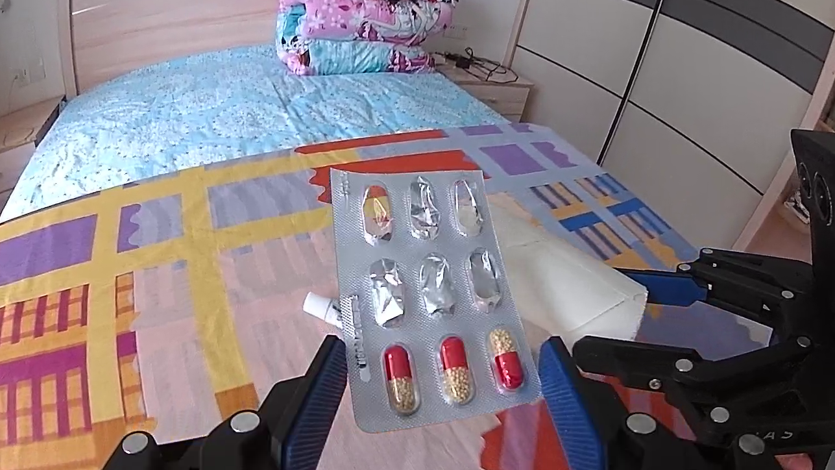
What does the blister pack measure across, in inches? Format: JSON
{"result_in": 2.2}
How far from the camera would you say the blister pack is, in inches? Format: JSON
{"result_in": 4.7}
The patterned bedspread at 164,318 to the headboard at 232,13, how far, in inches? Format: JSON
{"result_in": 67.3}
